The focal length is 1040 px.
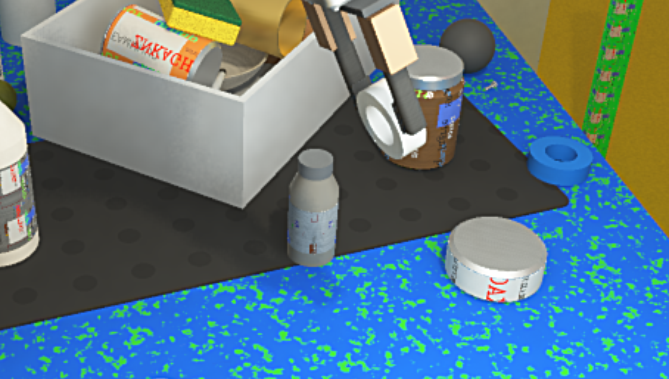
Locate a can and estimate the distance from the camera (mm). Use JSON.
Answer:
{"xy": [495, 260], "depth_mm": 915}

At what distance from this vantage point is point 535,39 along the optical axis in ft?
8.638

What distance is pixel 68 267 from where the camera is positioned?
3.012 ft

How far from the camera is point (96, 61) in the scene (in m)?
0.990

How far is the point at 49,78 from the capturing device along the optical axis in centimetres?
103.2

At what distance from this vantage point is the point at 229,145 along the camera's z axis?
3.183ft

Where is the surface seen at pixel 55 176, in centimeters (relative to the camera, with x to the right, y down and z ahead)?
(-28.2, -1.3, 103.0)

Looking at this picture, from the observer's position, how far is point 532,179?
3.528 ft

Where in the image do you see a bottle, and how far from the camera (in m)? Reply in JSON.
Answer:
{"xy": [313, 210], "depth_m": 0.904}

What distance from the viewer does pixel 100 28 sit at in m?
1.133

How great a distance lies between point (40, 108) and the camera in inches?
41.75

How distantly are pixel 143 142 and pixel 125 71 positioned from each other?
0.078 m

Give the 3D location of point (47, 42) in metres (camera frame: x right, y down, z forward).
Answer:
(-0.285, -0.147, 1.010)
